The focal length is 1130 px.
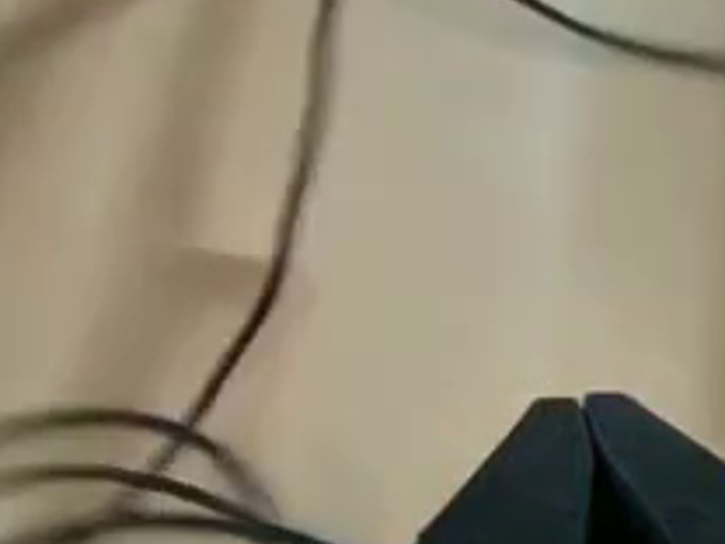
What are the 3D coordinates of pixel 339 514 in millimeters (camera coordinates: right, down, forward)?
(-3, 40, 188)

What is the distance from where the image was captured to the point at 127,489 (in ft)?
0.649

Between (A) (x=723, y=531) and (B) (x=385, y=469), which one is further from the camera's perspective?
(B) (x=385, y=469)

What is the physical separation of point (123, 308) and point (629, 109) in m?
0.104

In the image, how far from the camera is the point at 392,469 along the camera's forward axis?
0.625 feet

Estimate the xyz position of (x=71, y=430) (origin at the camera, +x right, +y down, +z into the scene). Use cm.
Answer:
(-5.1, 2.8, 20.6)

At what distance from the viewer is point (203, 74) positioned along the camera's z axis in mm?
242

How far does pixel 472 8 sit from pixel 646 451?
0.544ft

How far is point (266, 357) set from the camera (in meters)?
0.206

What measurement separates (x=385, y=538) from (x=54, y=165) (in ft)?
0.351

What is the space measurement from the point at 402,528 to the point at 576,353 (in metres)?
0.042

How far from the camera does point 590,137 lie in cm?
21.6

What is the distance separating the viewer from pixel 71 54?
252 mm

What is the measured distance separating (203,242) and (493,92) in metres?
0.065

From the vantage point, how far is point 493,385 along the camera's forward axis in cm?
19.5

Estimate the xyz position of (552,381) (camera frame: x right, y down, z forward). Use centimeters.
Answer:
(3.3, 1.9, 19.3)

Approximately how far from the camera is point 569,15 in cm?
23.2

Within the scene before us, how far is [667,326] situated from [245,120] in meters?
0.096

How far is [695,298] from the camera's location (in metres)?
0.195
